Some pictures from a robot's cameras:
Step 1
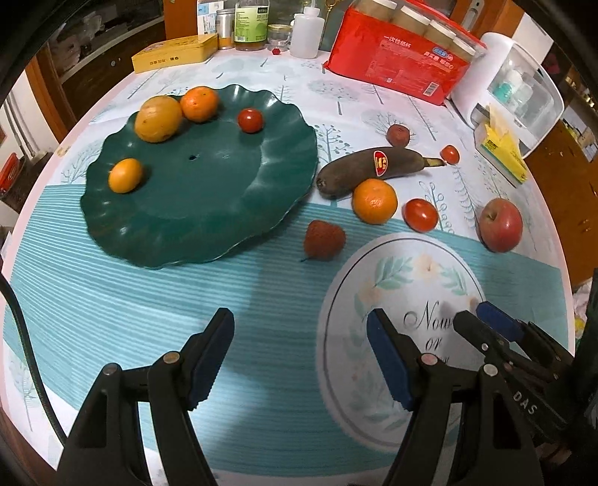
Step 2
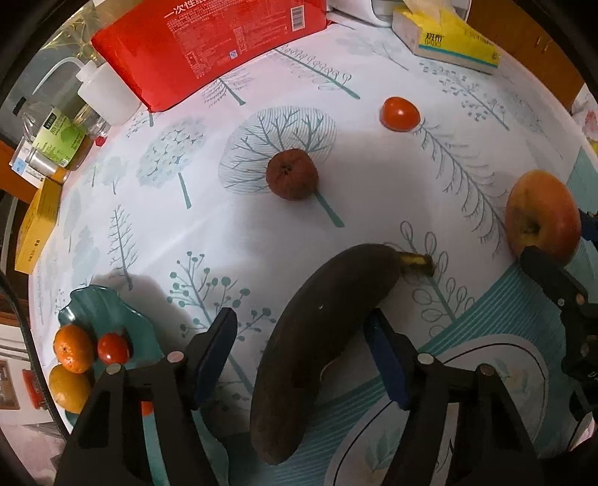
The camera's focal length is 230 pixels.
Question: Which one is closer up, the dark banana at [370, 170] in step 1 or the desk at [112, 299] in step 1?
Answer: the desk

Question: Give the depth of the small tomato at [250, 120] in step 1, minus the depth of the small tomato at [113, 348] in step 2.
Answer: 8.8 cm

